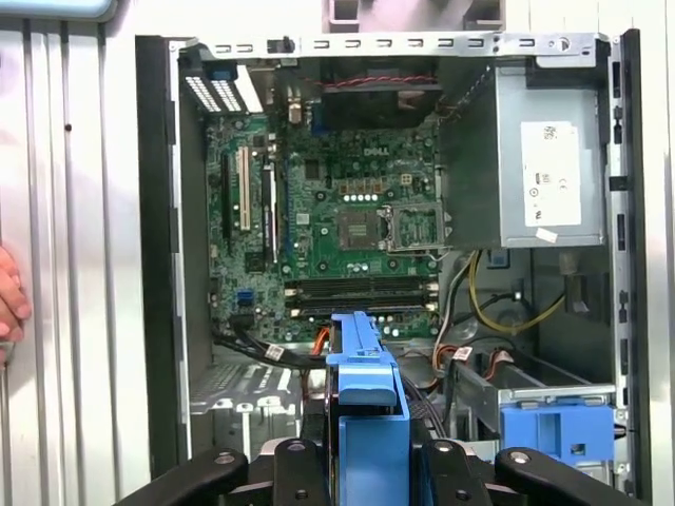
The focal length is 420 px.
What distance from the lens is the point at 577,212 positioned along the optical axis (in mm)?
312

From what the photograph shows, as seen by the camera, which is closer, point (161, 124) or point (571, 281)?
point (161, 124)

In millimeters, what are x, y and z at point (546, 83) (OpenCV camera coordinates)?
(158, -131, 309)

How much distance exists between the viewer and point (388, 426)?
0.411 feet

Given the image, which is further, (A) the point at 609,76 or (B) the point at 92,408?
(B) the point at 92,408

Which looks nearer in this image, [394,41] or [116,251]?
[394,41]

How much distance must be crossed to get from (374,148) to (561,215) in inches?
8.15

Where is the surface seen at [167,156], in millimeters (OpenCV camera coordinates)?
(-117, -71, 290)

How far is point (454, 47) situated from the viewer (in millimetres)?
295

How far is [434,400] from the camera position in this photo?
1.352 ft

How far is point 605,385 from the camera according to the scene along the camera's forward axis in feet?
1.01

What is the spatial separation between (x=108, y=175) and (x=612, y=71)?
0.48 meters

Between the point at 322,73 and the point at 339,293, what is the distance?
22.0cm

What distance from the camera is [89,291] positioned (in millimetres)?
461

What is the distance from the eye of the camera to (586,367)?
0.35m

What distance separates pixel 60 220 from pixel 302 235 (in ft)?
0.89

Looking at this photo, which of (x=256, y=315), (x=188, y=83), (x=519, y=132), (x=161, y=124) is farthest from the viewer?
(x=256, y=315)

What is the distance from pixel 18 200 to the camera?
0.46 meters

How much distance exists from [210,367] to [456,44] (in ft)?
1.21

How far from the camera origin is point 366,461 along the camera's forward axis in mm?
124

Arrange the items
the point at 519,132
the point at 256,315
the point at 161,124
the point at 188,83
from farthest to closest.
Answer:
the point at 256,315, the point at 188,83, the point at 519,132, the point at 161,124

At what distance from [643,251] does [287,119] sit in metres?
0.34

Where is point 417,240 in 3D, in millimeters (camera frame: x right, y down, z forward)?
(88, -20, 452)
